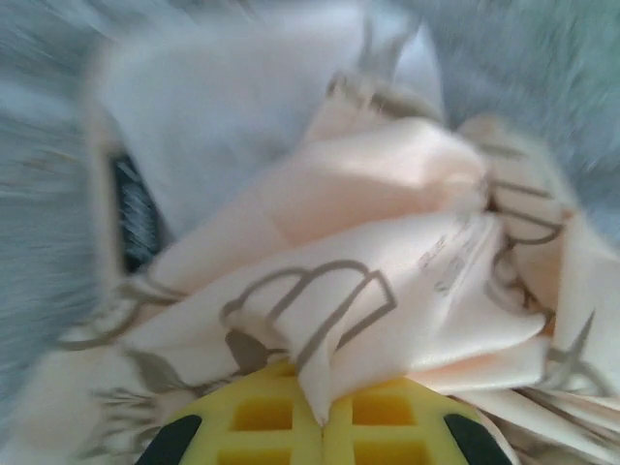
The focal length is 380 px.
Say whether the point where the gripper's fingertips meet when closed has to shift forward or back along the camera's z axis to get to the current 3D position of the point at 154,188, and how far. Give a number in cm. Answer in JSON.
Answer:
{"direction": "forward", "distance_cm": 6.3}

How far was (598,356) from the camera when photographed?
95 millimetres

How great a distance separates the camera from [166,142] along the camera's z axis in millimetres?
158

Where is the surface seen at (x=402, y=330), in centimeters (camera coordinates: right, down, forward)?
(1.9, 2.1, 8.1)

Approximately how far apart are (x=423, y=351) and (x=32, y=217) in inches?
5.58

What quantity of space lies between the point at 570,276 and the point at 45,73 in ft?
0.61

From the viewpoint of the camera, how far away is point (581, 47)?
290 millimetres

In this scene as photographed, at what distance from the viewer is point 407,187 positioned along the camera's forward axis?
107 millimetres

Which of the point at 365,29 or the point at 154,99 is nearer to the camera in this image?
the point at 154,99

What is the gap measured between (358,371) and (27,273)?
0.13 m

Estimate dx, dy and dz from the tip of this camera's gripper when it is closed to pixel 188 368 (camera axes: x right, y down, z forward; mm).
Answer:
(-34, 0, 5)

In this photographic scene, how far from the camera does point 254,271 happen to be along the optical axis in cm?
8.7

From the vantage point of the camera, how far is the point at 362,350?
0.08m

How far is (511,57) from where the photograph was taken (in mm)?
254

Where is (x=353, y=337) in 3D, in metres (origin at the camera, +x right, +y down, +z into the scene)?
(0.008, 0.022, 0.079)

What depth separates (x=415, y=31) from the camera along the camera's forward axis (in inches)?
8.54

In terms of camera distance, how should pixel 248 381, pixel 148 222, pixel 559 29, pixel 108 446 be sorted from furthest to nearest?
pixel 559 29
pixel 148 222
pixel 108 446
pixel 248 381

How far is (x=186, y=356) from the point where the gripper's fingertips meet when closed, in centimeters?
3.5

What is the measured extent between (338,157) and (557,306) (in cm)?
7.0

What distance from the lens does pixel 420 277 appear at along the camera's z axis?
8.8cm

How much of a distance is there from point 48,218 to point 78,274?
2.3 cm

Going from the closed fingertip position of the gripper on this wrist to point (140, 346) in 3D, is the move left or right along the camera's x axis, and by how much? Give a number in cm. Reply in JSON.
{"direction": "left", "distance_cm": 4.7}

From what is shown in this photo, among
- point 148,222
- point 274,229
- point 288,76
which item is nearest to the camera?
point 274,229

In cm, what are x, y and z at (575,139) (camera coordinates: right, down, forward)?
(20.0, -7.1, 28.8)

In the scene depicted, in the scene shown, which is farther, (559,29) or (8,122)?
(559,29)

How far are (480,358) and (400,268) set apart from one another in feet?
0.10

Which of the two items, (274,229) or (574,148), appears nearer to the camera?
(274,229)
